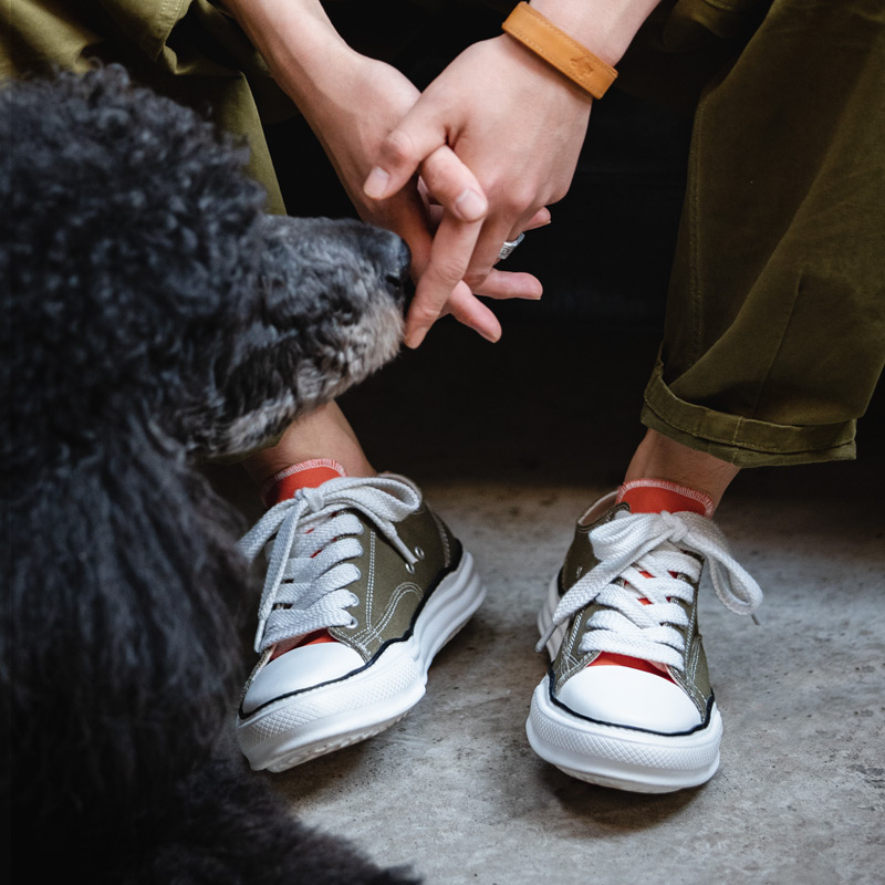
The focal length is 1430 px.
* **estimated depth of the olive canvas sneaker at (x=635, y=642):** 0.85 m
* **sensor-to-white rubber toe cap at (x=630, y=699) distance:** 0.81 m
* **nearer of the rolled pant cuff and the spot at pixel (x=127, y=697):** the spot at pixel (x=127, y=697)
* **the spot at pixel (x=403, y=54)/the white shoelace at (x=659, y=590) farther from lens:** the spot at pixel (x=403, y=54)
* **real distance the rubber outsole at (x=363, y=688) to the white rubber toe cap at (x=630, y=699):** 0.15 m
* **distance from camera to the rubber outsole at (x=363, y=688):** 0.83 m
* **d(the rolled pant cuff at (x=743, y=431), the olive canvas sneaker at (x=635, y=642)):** 0.14 m
